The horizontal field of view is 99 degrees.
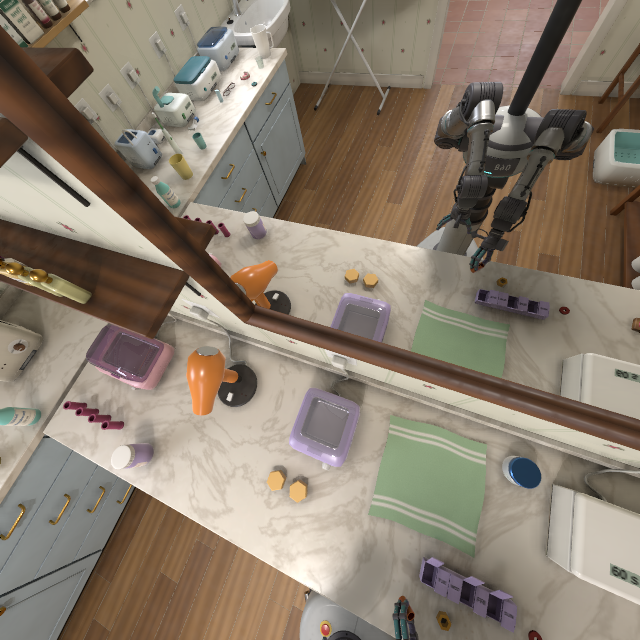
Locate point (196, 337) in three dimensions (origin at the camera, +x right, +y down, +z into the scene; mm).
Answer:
(-458, 65, 1001)

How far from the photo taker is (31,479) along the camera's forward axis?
1006 mm

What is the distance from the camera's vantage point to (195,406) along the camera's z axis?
2.372 feet

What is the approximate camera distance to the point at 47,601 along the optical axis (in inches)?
47.26

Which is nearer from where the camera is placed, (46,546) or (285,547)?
(285,547)

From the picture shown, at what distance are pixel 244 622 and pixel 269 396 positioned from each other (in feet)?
4.25

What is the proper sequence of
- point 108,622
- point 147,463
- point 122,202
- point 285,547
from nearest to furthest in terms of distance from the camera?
point 122,202 → point 285,547 → point 147,463 → point 108,622

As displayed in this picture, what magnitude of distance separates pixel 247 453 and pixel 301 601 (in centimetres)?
106.4

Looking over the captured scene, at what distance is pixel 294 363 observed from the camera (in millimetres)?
907

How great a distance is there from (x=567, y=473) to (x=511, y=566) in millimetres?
266

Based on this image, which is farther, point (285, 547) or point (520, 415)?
point (285, 547)

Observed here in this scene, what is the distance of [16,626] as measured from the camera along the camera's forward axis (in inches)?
43.41

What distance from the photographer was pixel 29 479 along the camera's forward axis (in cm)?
100.0

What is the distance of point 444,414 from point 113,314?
2.734 ft

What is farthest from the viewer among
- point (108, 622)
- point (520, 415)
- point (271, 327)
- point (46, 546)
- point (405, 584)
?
point (108, 622)

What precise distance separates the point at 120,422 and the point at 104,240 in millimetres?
707

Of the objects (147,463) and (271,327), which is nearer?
(271,327)

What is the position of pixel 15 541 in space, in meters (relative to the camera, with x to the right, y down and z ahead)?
(-1.142, 0.831, 1.013)

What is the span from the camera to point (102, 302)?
0.48 metres

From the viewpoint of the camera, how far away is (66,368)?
1.04m

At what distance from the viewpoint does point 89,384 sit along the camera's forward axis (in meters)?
1.00

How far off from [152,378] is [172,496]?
371mm

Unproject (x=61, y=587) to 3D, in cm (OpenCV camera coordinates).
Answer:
(-119.3, 123.5, 124.7)
